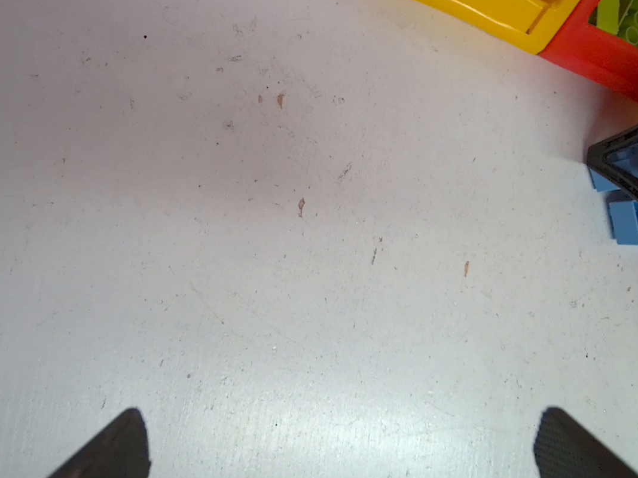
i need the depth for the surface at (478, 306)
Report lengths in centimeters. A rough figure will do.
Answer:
28cm
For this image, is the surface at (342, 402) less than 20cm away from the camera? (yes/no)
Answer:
No
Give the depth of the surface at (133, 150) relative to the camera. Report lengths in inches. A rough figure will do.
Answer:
9in
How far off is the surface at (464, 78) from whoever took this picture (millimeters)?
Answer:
275mm
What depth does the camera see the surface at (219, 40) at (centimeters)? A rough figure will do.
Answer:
24cm
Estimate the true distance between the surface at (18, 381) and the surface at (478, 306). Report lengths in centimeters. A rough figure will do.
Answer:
27cm
